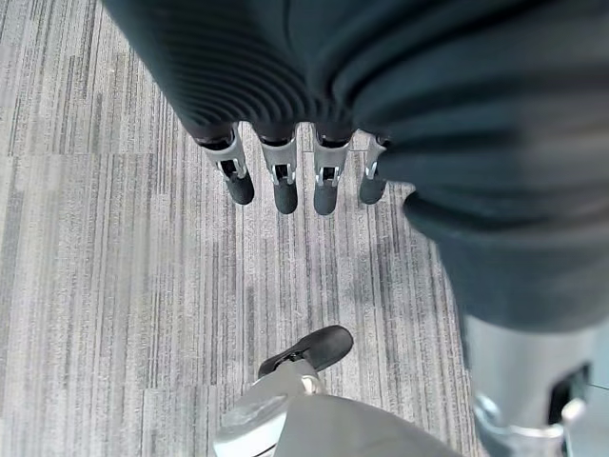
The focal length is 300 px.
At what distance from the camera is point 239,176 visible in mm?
153

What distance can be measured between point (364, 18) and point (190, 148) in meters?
0.610

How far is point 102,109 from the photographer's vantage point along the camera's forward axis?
58.2cm

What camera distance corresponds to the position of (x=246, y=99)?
0.249 ft

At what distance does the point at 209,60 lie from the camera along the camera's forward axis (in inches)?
2.51

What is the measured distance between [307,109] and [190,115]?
0.035 metres

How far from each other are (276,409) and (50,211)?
0.606 meters

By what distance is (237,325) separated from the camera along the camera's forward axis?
21.49 inches

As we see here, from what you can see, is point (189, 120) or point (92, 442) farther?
point (92, 442)

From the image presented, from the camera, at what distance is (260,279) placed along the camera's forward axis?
55.7cm

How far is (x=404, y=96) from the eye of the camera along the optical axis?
0.174ft

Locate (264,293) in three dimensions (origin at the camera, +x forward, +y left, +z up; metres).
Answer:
(0.554, 0.087, -0.085)

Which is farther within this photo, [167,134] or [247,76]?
[167,134]

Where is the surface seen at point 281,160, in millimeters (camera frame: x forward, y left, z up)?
(151, 15, 45)

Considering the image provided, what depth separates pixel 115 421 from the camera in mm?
520

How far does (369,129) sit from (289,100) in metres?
0.022

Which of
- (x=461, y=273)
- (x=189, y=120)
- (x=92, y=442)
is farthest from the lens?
(x=92, y=442)

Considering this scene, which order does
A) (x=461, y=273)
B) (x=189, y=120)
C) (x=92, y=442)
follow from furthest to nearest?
1. (x=92, y=442)
2. (x=189, y=120)
3. (x=461, y=273)

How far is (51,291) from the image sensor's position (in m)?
0.541

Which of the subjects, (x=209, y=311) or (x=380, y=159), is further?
(x=209, y=311)

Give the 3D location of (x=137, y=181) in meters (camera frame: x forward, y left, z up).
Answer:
(0.569, 0.330, 0.129)

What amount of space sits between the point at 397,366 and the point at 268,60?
0.563m

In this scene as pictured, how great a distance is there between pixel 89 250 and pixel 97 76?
351 mm
